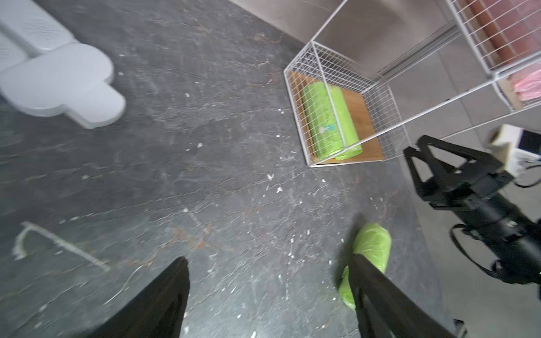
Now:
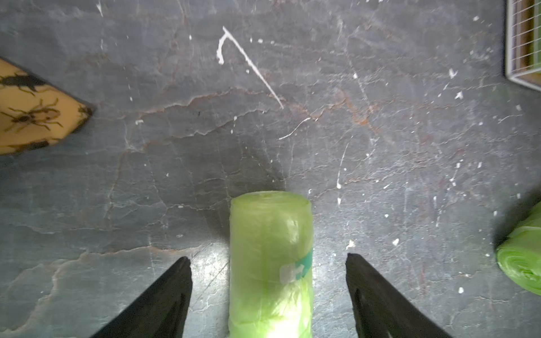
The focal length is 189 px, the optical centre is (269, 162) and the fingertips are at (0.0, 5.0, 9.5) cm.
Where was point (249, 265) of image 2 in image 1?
out of view
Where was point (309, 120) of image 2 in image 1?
[141, 268]
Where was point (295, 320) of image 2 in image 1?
out of view
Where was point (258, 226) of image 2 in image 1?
out of view
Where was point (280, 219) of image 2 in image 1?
out of view
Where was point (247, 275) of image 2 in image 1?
out of view
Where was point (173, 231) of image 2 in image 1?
out of view
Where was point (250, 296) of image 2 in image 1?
out of view
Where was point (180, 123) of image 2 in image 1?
out of view
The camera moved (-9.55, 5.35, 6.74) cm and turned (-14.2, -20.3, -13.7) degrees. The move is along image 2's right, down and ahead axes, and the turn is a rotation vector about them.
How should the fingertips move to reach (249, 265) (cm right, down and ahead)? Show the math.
Match in image 1: out of view, so can't triangulate
Estimated depth: about 10.0 cm
Right of the camera: about -1.1 cm
Down from the camera: about 5.1 cm
Offset = (right, down, depth) - fingertips = (-1.1, 5.1, 10.0) - (0.0, 5.0, 9.5) = (-1.1, 0.1, 0.5) cm
Would closing now pinch that exact spot? yes
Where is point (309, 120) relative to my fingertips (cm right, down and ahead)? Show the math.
Match in image 1: (141, 268)
Lens distortion: small
Corrected for the turn = (141, 268) rotated by (14.2, 20.3, 13.7) degrees = (217, 184)
Parallax in x = 217 - 309 = -92 px
Pixels from centre = 217 - 269 = -52 px
Depth = (focal length * move right - pixels from centre * move ahead) / parallax = (189 * (-9.55) - (-52) * 6.74) / (-92) = (-1804.95 - (-350.48)) / (-92) = -1454.47 / (-92) = 15.8 cm
Right of the camera: about 3.3 cm
Down from the camera: about -3.2 cm
Offset = (right, down, depth) - fingertips = (3.3, -3.2, 15.8) - (0.0, 5.0, 9.5) = (3.3, -8.2, 6.3) cm
Would closing now pinch that exact spot? no
